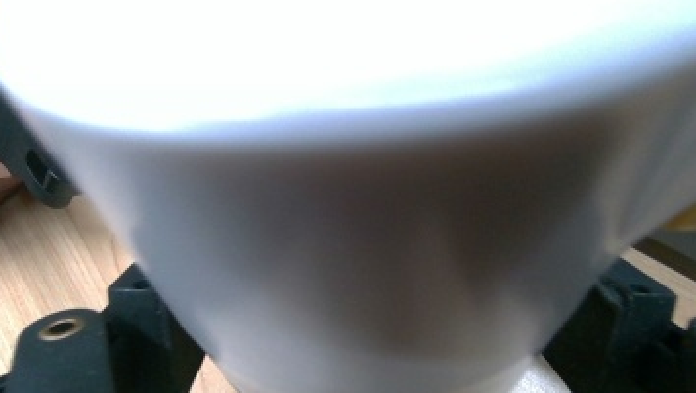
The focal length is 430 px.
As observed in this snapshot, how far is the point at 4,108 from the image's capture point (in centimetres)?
10.3

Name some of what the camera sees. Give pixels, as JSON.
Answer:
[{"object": "white lid", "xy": [343, 51]}]

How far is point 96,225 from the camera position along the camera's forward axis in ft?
0.517

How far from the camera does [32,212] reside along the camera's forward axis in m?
0.163

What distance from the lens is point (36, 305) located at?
13.7 cm

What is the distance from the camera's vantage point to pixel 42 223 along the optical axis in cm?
15.9

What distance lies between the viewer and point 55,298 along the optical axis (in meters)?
0.139

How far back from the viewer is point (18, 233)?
156 mm

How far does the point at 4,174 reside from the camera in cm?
12.8
